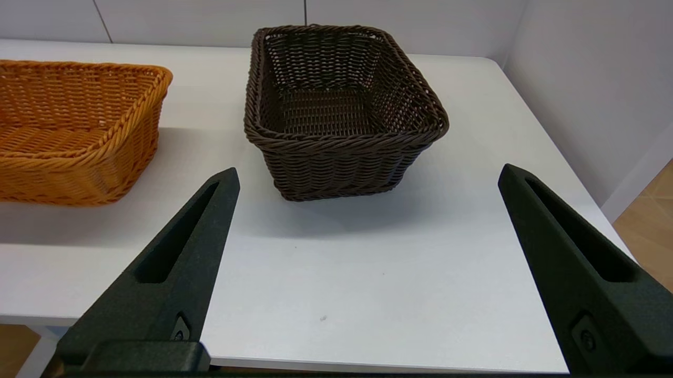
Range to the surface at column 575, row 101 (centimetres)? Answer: Approximately 48.3 centimetres.
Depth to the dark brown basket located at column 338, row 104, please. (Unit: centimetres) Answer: Approximately 52.3 centimetres.
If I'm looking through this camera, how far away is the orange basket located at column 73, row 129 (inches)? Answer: Approximately 18.3 inches.
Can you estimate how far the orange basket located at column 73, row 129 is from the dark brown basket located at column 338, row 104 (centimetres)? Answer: Approximately 37.4 centimetres.
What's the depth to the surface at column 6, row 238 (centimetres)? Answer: Approximately 33.3 centimetres.
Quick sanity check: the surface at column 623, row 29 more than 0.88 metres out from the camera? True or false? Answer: False.
